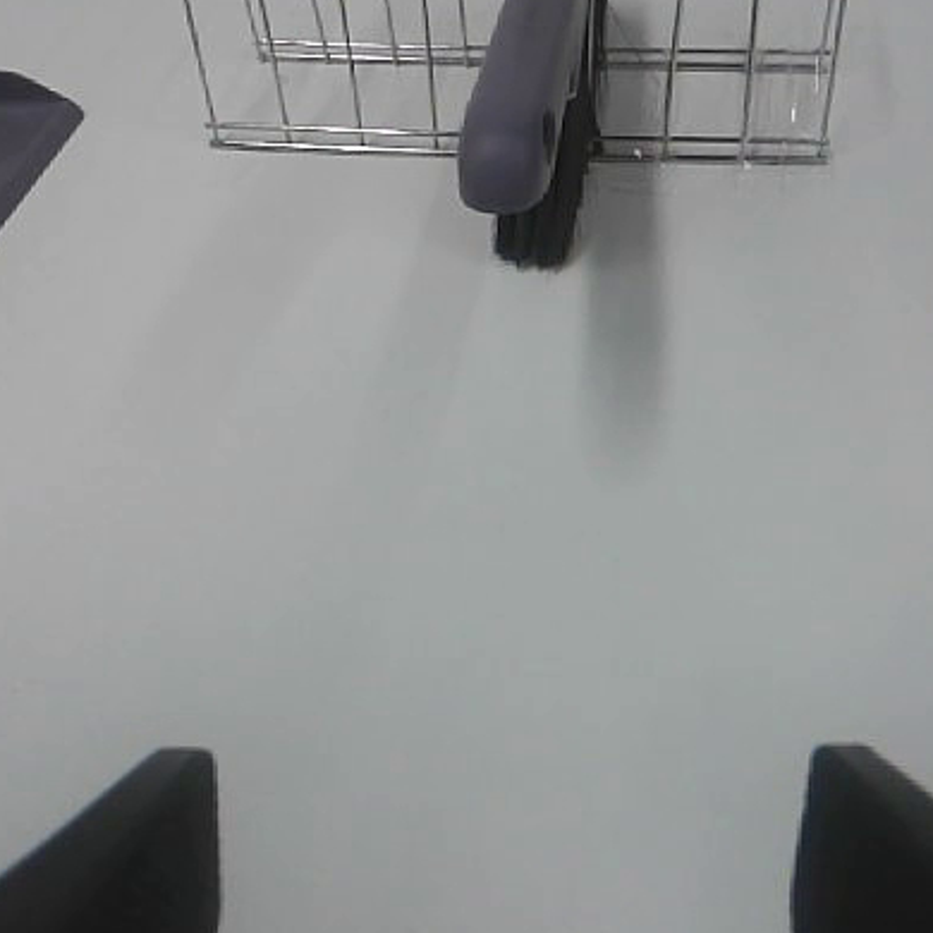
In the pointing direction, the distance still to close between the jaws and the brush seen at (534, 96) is 12in.
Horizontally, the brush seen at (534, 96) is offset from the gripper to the right.
